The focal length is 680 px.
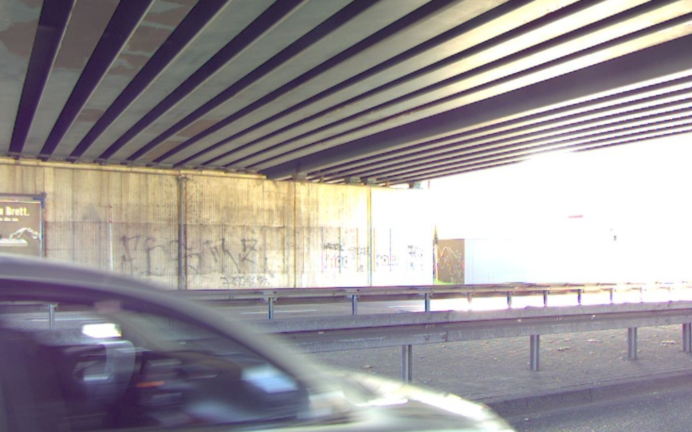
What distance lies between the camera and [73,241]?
2430cm

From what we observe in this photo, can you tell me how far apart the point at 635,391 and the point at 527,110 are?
1353 cm

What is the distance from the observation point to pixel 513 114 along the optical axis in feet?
68.4

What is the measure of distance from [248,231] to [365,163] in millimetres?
5797

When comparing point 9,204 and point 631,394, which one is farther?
point 9,204

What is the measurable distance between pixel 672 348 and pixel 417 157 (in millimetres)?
18733

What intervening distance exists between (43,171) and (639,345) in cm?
2062

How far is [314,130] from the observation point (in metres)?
21.7

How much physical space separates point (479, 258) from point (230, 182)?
15.9 metres

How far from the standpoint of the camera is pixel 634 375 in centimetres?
796

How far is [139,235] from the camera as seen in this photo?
25.9m

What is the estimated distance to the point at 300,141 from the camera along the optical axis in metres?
25.2

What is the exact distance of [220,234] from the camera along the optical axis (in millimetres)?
28083

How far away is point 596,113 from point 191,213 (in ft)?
49.6

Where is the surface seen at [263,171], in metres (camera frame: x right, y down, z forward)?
(-3.66, -1.87, 29.77)

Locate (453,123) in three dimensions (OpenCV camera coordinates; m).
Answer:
(3.16, -2.65, 21.37)

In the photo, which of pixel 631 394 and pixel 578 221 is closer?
pixel 631 394

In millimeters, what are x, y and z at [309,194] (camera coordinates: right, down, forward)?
(-1725, -911, 30882)

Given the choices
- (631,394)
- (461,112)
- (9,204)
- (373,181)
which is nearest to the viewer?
(631,394)

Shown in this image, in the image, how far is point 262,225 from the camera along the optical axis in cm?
2928

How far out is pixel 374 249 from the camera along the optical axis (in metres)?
33.1

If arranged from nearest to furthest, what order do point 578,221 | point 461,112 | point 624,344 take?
point 624,344 → point 461,112 → point 578,221

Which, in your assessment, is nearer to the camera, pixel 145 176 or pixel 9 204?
pixel 9 204
